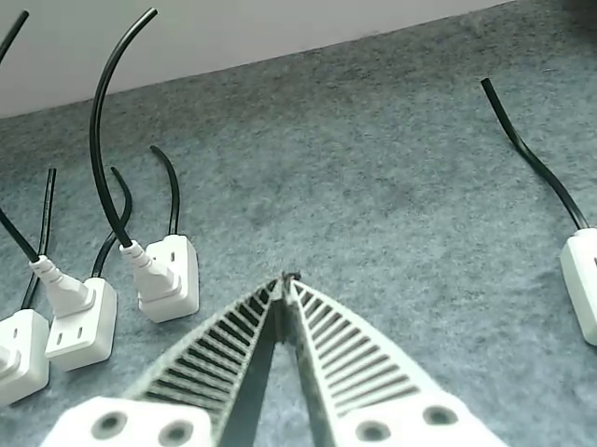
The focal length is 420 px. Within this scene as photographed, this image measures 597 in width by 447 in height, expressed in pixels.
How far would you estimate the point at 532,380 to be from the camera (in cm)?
18.5

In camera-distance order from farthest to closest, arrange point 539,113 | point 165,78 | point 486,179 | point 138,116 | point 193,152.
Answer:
point 165,78 > point 138,116 > point 193,152 > point 539,113 > point 486,179

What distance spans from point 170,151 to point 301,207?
0.476ft

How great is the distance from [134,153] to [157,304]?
0.185 meters

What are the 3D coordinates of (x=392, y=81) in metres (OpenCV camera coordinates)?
(0.079, -0.119, 0.354)

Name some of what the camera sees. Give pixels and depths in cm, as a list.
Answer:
- seated plug (149, 270): 22.2 cm

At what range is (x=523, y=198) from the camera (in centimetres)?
24.7

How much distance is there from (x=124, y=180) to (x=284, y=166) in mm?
138

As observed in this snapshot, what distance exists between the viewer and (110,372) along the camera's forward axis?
23.5 cm

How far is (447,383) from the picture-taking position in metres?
0.192

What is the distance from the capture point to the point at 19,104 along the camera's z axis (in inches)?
18.35

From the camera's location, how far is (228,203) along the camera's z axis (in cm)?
30.2

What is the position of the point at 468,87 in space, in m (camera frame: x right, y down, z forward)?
(0.132, -0.105, 0.326)

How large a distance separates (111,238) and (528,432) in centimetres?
26.2

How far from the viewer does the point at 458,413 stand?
2.91 inches

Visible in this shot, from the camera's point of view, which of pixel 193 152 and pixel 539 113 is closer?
pixel 539 113

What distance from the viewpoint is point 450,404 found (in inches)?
2.99

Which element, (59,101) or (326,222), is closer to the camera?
(326,222)
